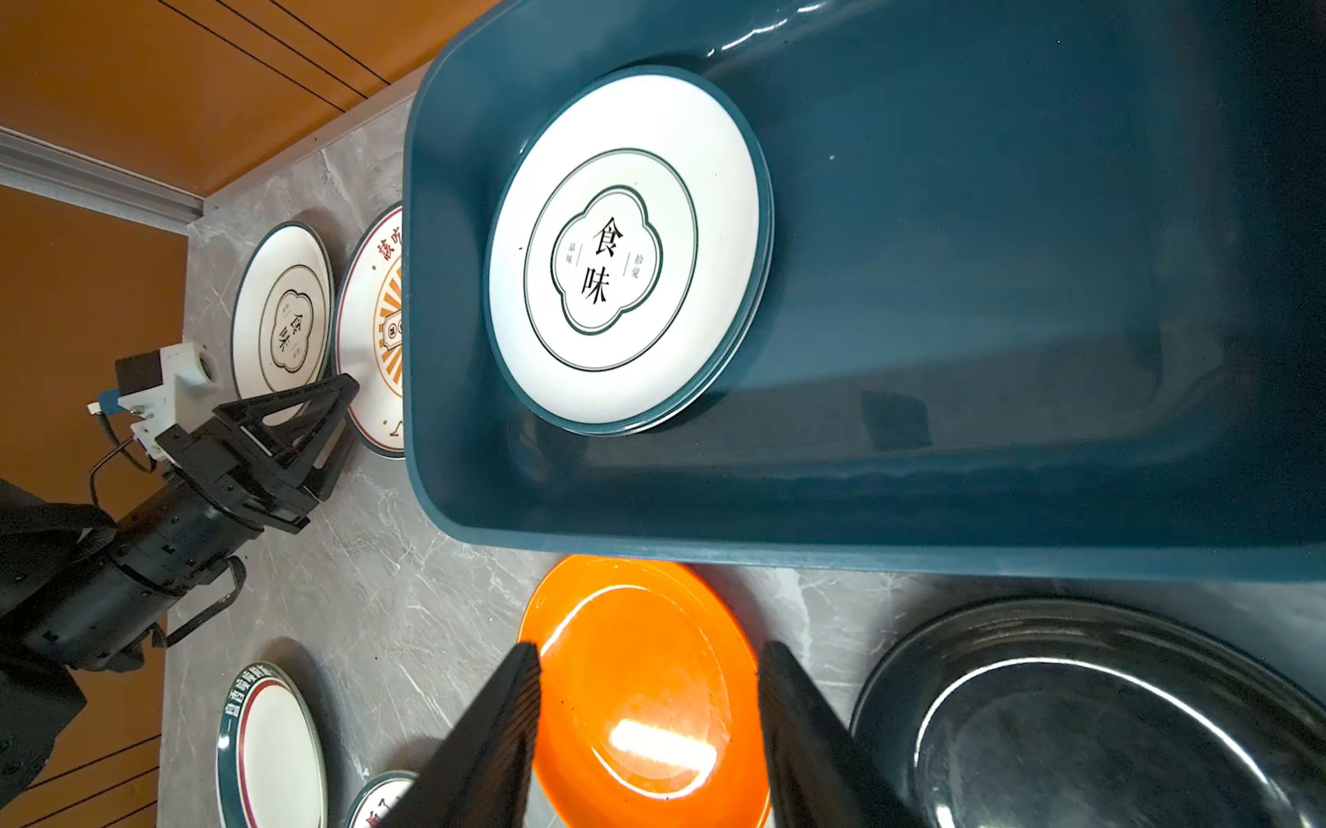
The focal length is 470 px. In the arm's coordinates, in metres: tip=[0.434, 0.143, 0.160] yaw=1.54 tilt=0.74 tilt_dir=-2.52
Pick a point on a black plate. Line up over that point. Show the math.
Black plate: pixel (1038, 714)
Going straight down, the gripper lands at: (790, 544)
Error right in the image ≈ 0.087 m
Error up in the image ≈ -0.049 m
Image right, in the arm's axes = (cos(yaw), sin(yaw)) = (cos(1.54), sin(1.54)) = (0.031, 1.000)
Image up, in the arm's axes = (-sin(yaw), cos(yaw)) = (-1.000, 0.031)
Move = error right * image right + error up * image up = 0.087 * (0.031, 1.000) + (-0.049) * (-1.000, 0.031) = (0.052, 0.085) m
Goal = tip + move = (0.434, 0.143) + (0.052, 0.085) = (0.486, 0.228) m
Distance to move = sqrt(0.052^2 + 0.085^2) = 0.100 m
Lined up before moving (within 0.02 m)? 0.100 >= 0.02, so no
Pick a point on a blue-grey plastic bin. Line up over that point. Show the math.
Blue-grey plastic bin: pixel (1019, 383)
Going straight down, the gripper lands at: (790, 544)
Error right in the image ≈ 0.089 m
Error up in the image ≈ 0.064 m
Image right, in the arm's axes = (cos(yaw), sin(yaw)) = (cos(1.54), sin(1.54)) = (0.031, 1.000)
Image up, in the arm's axes = (-sin(yaw), cos(yaw)) = (-1.000, 0.031)
Move = error right * image right + error up * image up = 0.089 * (0.031, 1.000) + 0.064 * (-1.000, 0.031) = (-0.061, 0.091) m
Goal = tip + move = (0.434, 0.143) + (-0.061, 0.091) = (0.373, 0.234) m
Distance to move = sqrt((-0.061)^2 + 0.091^2) = 0.110 m
Lined up before moving (within 0.02 m)? 0.110 >= 0.02, so no
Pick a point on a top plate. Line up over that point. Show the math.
Top plate: pixel (632, 231)
Going straight down, the gripper lands at: (790, 544)
Error right in the image ≈ -0.069 m
Error up in the image ≈ 0.146 m
Image right, in the arm's axes = (cos(yaw), sin(yaw)) = (cos(1.54), sin(1.54)) = (0.031, 1.000)
Image up, in the arm's axes = (-sin(yaw), cos(yaw)) = (-1.000, 0.031)
Move = error right * image right + error up * image up = -0.069 * (0.031, 1.000) + 0.146 * (-1.000, 0.031) = (-0.148, -0.064) m
Goal = tip + move = (0.434, 0.143) + (-0.148, -0.064) = (0.286, 0.079) m
Distance to move = sqrt((-0.148)^2 + (-0.064)^2) = 0.161 m
Lined up before moving (within 0.02 m)? 0.161 >= 0.02, so no
